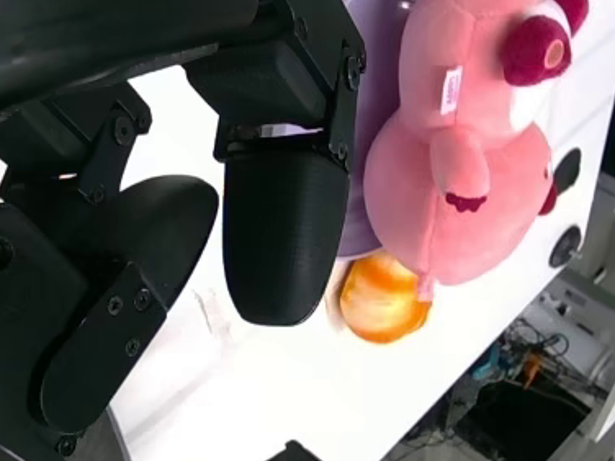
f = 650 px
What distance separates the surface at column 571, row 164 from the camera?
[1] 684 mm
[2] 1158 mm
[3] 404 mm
1

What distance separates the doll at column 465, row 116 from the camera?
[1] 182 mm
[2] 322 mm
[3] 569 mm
2

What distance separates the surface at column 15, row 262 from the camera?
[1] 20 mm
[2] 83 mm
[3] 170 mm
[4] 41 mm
2

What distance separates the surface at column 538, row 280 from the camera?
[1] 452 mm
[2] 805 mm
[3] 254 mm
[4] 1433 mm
2

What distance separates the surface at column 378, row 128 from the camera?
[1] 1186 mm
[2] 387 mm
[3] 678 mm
2

